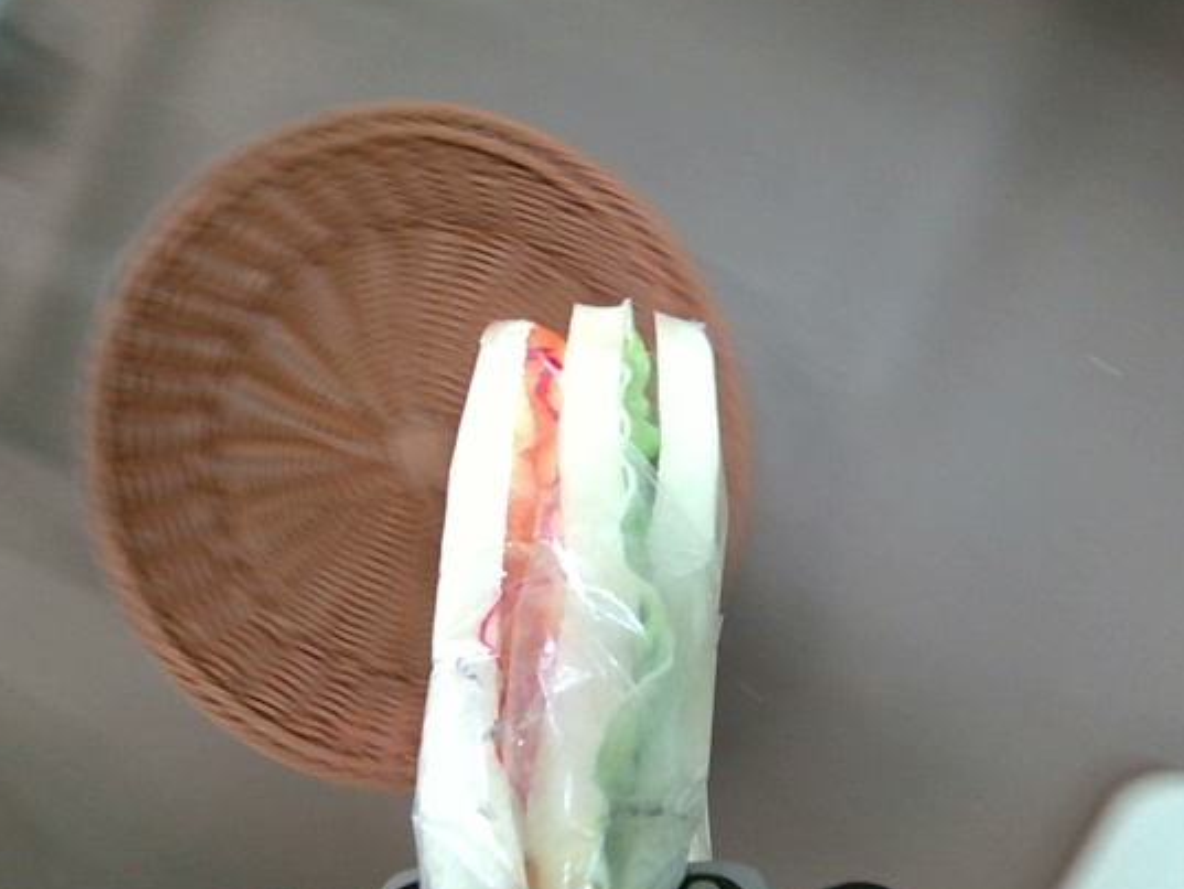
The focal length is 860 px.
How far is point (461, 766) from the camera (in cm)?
12.4
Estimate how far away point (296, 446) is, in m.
0.416
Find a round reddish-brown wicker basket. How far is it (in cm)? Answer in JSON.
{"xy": [294, 320], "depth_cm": 41.3}
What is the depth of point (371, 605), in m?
0.416
